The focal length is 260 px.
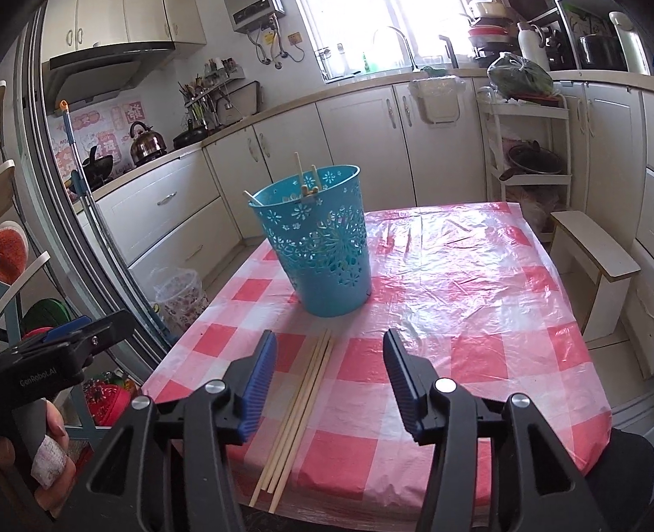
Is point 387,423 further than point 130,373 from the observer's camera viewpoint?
No

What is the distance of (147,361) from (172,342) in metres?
0.134

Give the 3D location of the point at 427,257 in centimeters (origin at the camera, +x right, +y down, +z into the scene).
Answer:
(14.8, -1.2, 36.6)

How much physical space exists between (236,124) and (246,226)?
651mm

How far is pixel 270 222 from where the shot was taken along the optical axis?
0.256m

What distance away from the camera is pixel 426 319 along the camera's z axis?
27.0 centimetres

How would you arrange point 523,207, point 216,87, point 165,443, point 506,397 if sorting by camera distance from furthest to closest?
1. point 216,87
2. point 523,207
3. point 506,397
4. point 165,443

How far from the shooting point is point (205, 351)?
12.51 inches

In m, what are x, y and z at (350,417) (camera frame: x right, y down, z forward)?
(0.020, 0.130, 0.198)

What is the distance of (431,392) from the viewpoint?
0.240ft

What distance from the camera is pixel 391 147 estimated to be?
1.096m

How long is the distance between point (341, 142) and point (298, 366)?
1.133 m

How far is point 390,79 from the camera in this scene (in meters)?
0.907

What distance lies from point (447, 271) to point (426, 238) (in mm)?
97

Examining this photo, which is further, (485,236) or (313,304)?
(485,236)

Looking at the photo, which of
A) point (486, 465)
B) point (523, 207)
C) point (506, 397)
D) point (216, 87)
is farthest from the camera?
point (216, 87)

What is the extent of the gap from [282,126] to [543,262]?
125.5 centimetres

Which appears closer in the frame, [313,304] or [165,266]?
[313,304]

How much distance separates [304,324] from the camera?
322 millimetres

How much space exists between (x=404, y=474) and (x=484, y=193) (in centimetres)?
126.5

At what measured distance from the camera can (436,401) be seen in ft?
0.230

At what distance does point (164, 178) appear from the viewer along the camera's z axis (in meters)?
1.098

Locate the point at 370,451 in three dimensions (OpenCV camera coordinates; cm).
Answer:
(3.4, 14.4, 16.5)
